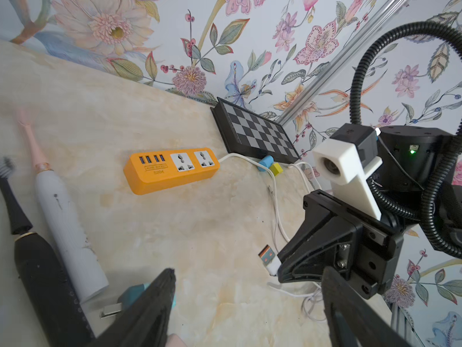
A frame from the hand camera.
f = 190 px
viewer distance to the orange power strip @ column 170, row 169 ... 30.0 centimeters.
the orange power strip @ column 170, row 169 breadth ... 5.6 centimeters.
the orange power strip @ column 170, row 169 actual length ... 15.8 centimeters.
